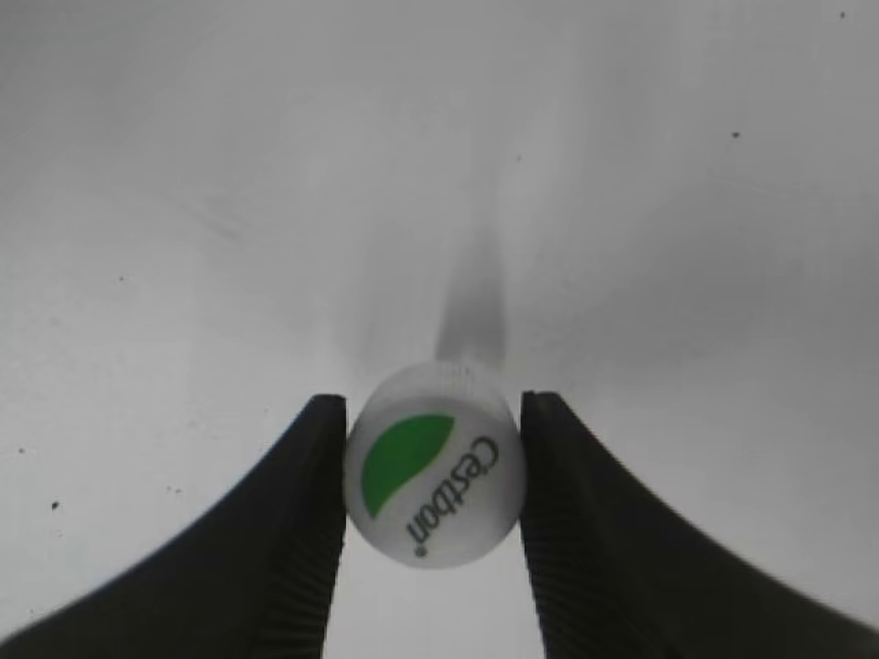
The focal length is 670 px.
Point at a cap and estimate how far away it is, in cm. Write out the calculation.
Location: (433, 481)
Edges: (434, 361), (434, 569)
Apparent span = 569 − 361 = 208 px
True span ≈ 3.4 cm
Distance from the camera = focal length × true span ÷ apparent span = 670 × 3.4 ÷ 208 = 11.0 cm
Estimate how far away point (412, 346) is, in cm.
13.6
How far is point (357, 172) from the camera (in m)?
0.130
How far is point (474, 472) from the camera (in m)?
0.108
